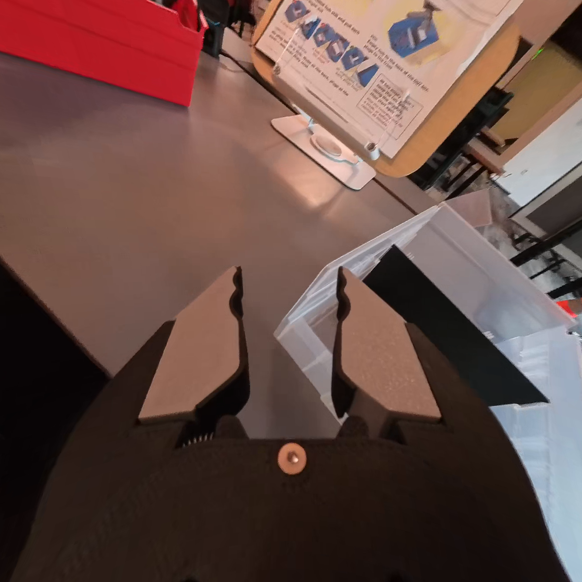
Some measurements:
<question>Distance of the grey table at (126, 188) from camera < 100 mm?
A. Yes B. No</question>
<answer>B</answer>
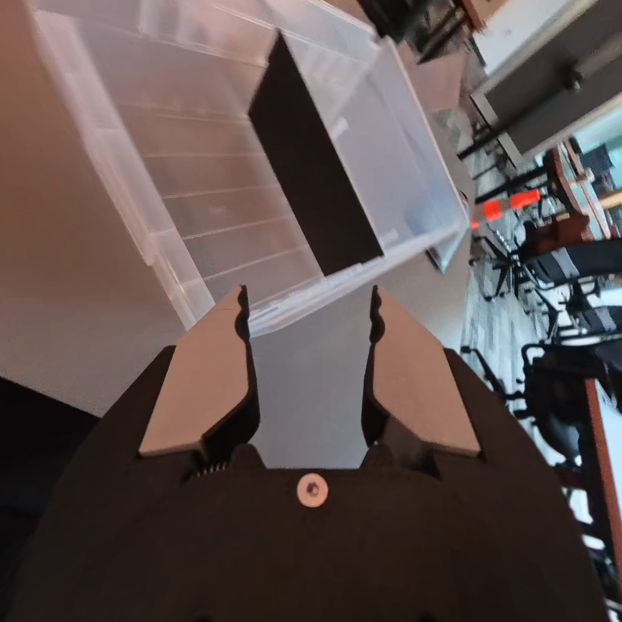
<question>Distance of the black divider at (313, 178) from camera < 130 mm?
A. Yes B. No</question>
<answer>B</answer>
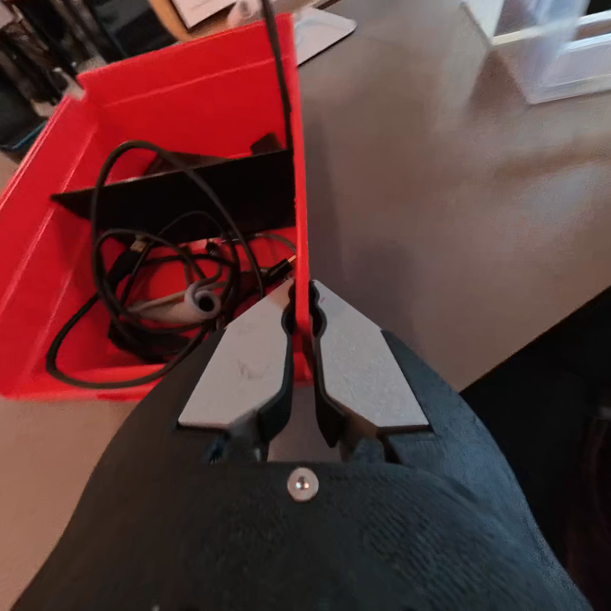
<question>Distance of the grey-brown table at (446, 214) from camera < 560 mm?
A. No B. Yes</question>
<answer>B</answer>
